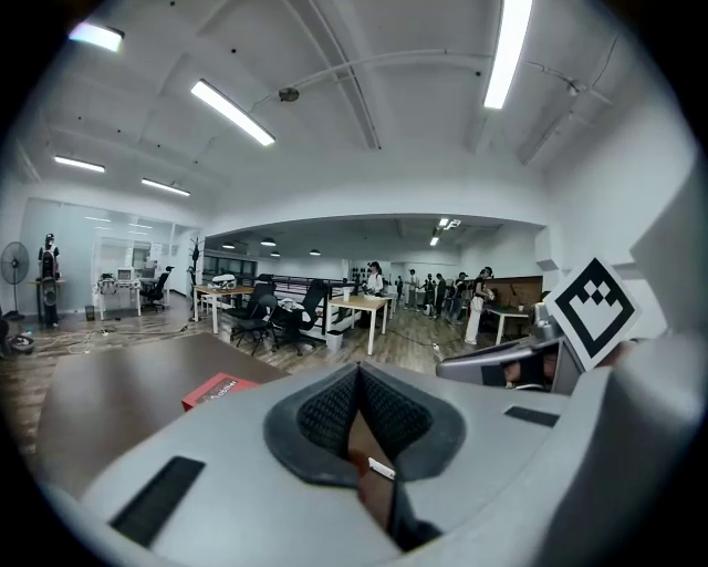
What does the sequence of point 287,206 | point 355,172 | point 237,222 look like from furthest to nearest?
point 237,222
point 287,206
point 355,172

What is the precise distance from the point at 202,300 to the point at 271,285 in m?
2.310

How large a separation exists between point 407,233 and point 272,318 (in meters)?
4.684

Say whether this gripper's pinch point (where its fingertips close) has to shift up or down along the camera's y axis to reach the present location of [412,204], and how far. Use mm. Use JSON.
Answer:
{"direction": "up", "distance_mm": 1188}

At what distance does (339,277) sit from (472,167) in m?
3.943

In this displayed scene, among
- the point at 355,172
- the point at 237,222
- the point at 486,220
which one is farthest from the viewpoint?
the point at 237,222

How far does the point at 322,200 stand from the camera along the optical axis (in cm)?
260.6

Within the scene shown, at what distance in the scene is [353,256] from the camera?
5.231m

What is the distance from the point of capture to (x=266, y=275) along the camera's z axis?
2.873 metres

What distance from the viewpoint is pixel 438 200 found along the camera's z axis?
2.064 metres

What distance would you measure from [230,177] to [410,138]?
13.642ft

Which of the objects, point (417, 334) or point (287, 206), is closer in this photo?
point (287, 206)

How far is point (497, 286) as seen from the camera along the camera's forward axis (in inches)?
136.88

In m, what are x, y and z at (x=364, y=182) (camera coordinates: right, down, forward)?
(0.146, -1.592, 2.370)

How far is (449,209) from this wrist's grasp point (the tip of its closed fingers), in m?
2.557

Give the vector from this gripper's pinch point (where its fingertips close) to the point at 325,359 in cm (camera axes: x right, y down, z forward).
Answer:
(-39.6, 94.7, 196.5)

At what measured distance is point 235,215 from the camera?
3.372 m

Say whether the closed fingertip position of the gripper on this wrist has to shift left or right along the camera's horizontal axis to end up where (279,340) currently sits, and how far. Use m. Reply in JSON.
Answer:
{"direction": "left", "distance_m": 1.211}

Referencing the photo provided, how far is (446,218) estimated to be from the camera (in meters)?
2.183

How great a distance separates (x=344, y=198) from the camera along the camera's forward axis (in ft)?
8.138

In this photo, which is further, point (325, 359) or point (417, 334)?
point (417, 334)

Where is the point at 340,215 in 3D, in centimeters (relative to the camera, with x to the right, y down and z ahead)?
(-23.7, -108.3, 251.6)

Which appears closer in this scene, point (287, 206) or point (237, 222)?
point (287, 206)

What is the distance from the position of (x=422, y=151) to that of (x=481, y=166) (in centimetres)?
93.3

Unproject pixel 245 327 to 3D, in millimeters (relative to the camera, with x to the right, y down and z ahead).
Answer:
(-1405, 555, 1868)

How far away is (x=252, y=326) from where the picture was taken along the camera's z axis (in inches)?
76.40

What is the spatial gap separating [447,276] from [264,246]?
5909 millimetres
